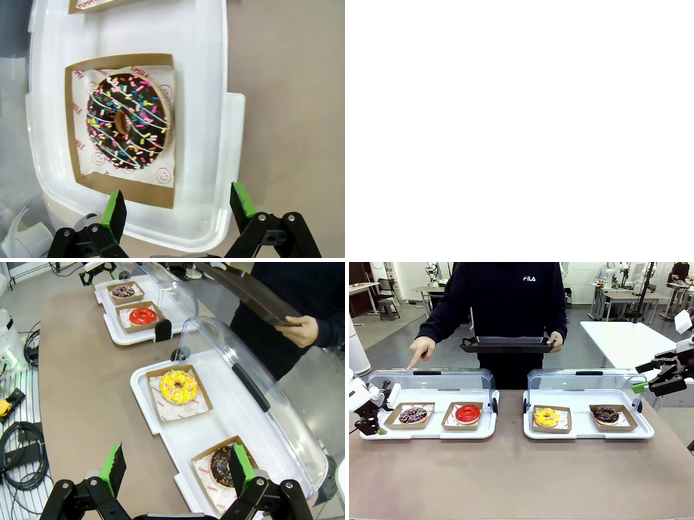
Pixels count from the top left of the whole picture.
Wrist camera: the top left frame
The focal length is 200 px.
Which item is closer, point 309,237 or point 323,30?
point 309,237

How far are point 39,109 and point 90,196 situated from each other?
16.1 centimetres

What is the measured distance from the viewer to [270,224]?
88 mm

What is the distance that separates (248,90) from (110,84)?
0.414ft

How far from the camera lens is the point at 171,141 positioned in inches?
7.61

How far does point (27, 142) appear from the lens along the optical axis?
0.859ft

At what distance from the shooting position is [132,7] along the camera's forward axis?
18.1 cm

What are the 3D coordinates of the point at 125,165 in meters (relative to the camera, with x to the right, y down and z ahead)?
(-0.045, 0.033, 0.183)

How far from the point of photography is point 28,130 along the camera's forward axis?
0.838 feet

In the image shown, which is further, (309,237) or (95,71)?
(95,71)

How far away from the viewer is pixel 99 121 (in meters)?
0.180

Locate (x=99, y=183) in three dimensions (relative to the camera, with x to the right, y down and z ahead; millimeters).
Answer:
(-90, 63, 221)

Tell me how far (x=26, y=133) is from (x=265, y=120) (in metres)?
0.338

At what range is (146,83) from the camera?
0.529 ft

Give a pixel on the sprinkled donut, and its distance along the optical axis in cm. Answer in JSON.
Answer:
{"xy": [130, 123], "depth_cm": 16.7}

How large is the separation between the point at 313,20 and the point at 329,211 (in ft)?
0.688

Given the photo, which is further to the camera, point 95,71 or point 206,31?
point 95,71

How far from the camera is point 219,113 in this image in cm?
16.8
